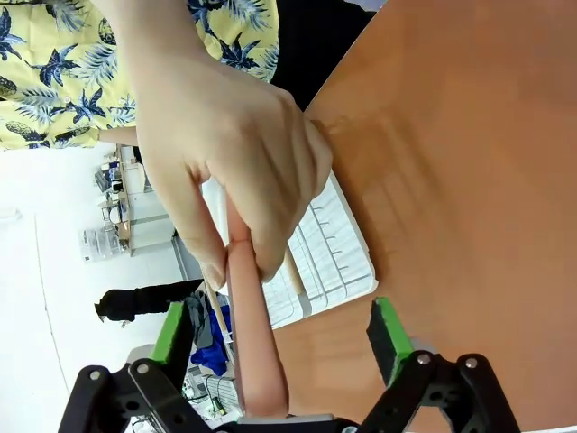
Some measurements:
Prompt: Compared with the point at x=183, y=414, is the point at x=45, y=358 closer to the camera? Reply YES or NO.
Response: NO

Prompt: Give me the range from the camera to the point at x=505, y=231. Give it in inches.
Response: 11.8 in

Prompt: i need the depth for the point at x=50, y=340
Give it in inches.
Response: 149.6 in

